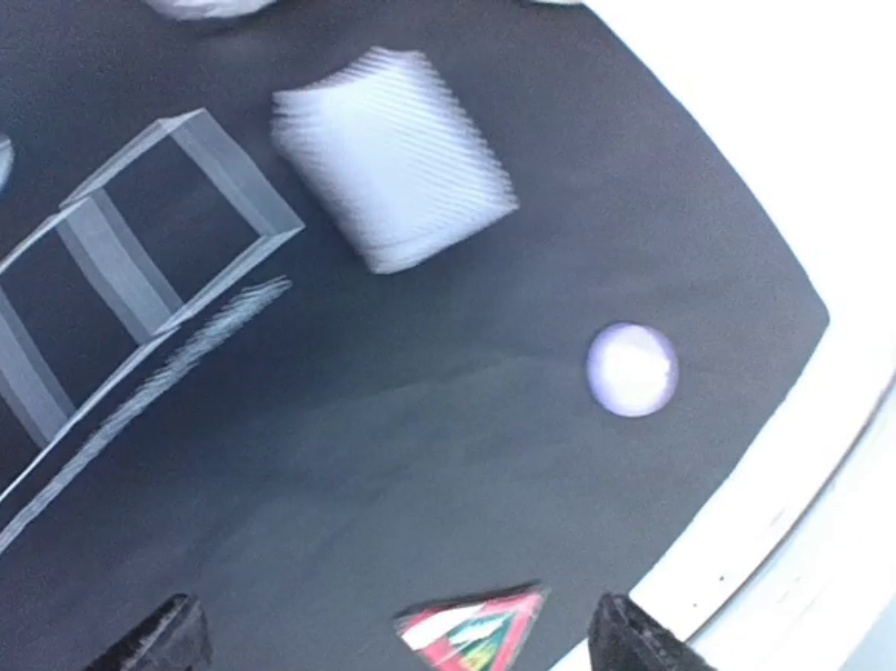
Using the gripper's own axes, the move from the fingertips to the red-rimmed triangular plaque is 3.4 cm right, 13.4 cm down and 8.9 cm forward.
